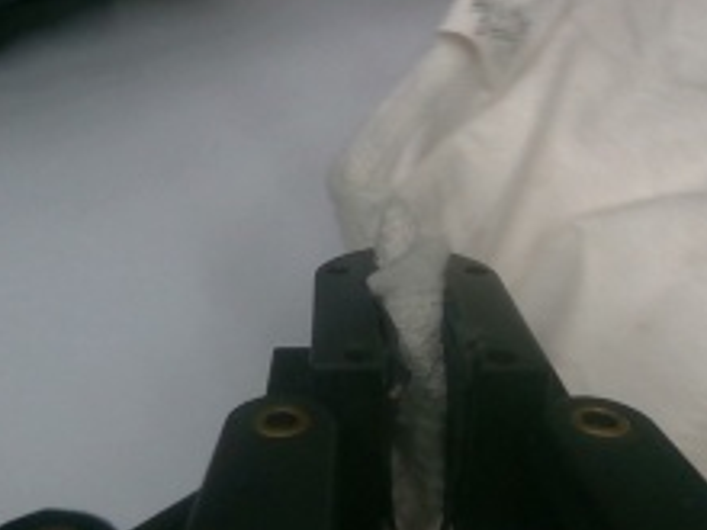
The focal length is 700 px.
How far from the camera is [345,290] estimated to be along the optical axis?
9.8 cm

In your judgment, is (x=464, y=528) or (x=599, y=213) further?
(x=599, y=213)

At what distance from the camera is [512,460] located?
7.8cm

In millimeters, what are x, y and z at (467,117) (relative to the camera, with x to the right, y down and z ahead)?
(26, -34, 162)

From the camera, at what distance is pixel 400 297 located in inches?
3.86

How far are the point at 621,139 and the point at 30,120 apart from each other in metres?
0.147

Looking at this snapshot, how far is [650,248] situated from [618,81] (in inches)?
2.10

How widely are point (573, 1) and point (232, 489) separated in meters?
0.173

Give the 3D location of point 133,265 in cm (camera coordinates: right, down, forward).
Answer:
(-5.0, 0.0, 15.8)

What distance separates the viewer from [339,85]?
0.184 meters

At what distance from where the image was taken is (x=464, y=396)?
3.13 inches

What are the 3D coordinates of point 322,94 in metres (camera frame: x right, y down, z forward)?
(-0.008, -0.044, 0.182)

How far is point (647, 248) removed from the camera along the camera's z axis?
142 mm

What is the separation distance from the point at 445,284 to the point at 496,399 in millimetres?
26

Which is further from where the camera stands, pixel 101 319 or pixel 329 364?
pixel 101 319

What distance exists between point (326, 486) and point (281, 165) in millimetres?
118

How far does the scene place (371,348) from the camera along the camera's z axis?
0.083 m

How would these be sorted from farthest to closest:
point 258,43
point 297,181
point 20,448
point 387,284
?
point 258,43
point 297,181
point 20,448
point 387,284

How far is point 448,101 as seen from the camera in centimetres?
16.3

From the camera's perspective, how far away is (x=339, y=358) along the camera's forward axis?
0.266ft

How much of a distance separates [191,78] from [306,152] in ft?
0.134

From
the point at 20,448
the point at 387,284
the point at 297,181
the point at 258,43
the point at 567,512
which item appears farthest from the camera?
the point at 258,43

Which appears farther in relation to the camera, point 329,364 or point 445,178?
point 445,178
